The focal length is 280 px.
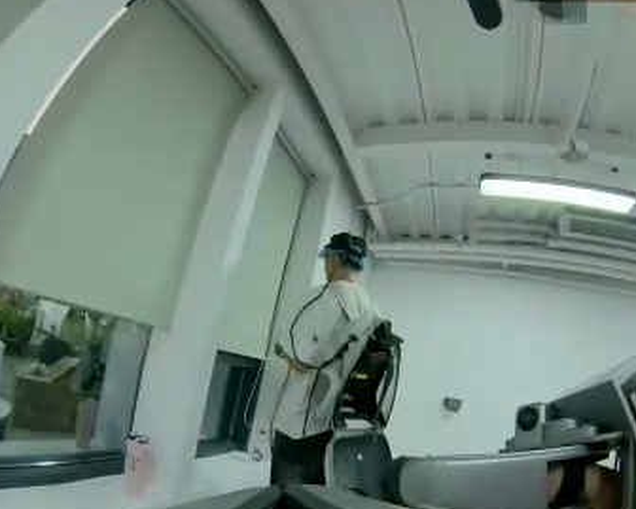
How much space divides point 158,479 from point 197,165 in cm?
141.3

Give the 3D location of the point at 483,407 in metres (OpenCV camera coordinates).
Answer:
(1.725, 1.430, 2.404)

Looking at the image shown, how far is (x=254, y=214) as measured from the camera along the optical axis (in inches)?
67.81

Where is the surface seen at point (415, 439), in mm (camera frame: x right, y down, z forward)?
(1045, 1806, 2413)

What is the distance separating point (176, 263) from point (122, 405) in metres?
0.725

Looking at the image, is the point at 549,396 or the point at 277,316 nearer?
the point at 277,316

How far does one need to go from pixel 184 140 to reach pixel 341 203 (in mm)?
1460

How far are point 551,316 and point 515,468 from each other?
11.556ft

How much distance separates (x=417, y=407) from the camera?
2564 mm

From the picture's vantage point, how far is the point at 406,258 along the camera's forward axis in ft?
10.434

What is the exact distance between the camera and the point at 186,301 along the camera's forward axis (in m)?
1.135

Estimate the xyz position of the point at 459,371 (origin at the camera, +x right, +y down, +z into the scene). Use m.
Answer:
(1.484, 1.126, 2.631)

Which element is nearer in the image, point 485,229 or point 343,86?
point 343,86

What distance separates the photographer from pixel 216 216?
1286 millimetres

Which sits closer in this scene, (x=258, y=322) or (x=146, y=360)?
(x=146, y=360)

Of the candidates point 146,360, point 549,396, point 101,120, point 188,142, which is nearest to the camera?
point 101,120

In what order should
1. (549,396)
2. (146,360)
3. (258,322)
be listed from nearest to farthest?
(146,360), (258,322), (549,396)

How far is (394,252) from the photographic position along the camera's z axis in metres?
3.051

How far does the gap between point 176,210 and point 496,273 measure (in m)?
3.148

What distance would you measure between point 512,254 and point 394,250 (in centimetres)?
115.0

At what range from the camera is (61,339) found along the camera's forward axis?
0.841 m

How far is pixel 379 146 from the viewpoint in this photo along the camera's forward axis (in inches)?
81.38

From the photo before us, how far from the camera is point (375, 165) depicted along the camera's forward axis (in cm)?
247.4
